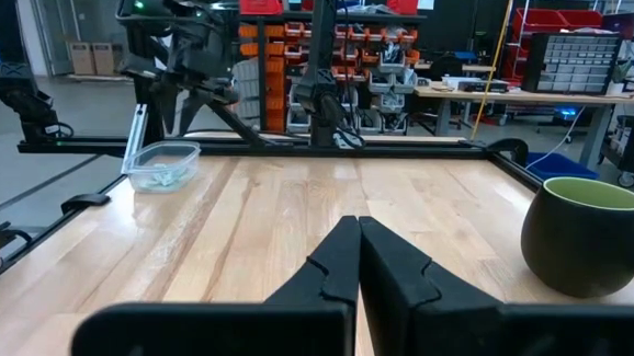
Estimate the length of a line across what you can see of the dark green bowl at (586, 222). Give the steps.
Physical size ~ 12.3 cm
Edge pixels: (569, 295), (597, 182)
Size in pixels = sqrt((597 - 569)**2 + (295 - 182)**2) = 116 px
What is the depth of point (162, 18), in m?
0.55
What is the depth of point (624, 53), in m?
2.68
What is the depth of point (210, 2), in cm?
57.0
